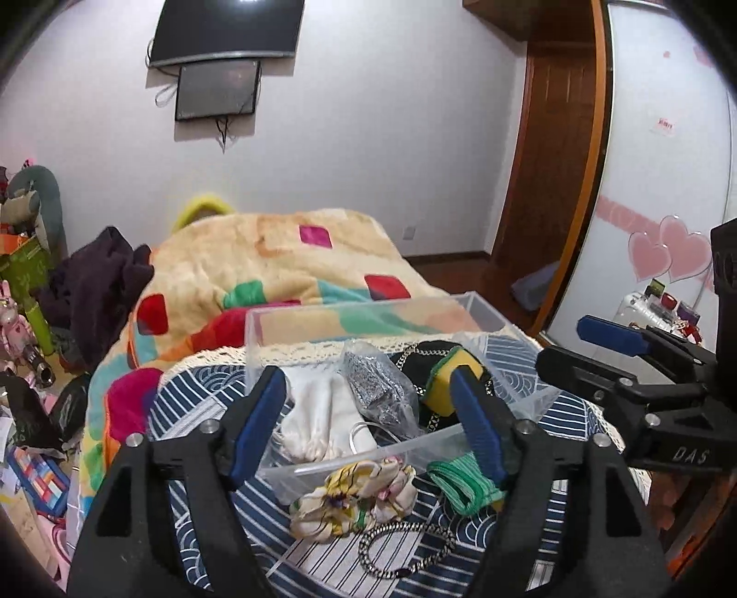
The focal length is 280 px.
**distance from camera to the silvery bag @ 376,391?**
8.3 inches

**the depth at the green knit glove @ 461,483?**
5.9 inches

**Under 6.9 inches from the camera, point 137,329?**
no

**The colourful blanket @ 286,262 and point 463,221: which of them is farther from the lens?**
point 463,221

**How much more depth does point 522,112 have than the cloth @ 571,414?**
53.9 inches

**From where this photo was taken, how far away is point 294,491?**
5.7 inches

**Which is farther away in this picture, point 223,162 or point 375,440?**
point 223,162

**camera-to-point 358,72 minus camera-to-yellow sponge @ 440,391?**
37.9 inches

